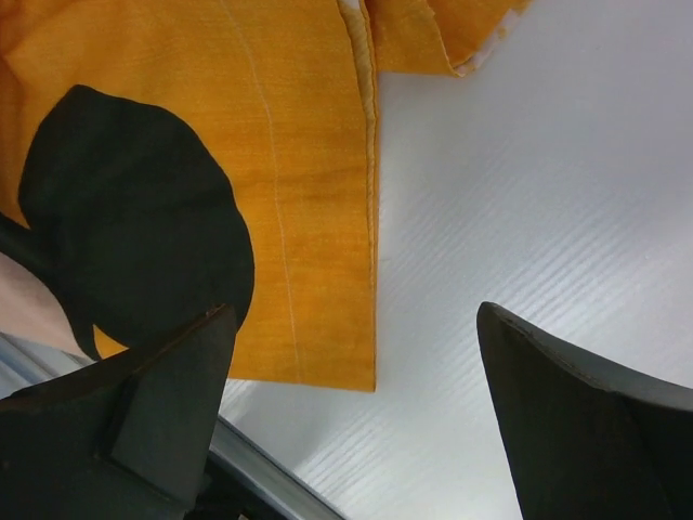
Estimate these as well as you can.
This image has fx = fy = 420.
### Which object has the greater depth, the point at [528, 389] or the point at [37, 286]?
The point at [37, 286].

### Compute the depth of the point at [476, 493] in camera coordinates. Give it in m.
0.250 m.

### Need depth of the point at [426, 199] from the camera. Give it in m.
0.198 m.

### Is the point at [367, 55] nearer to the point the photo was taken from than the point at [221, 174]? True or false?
True.

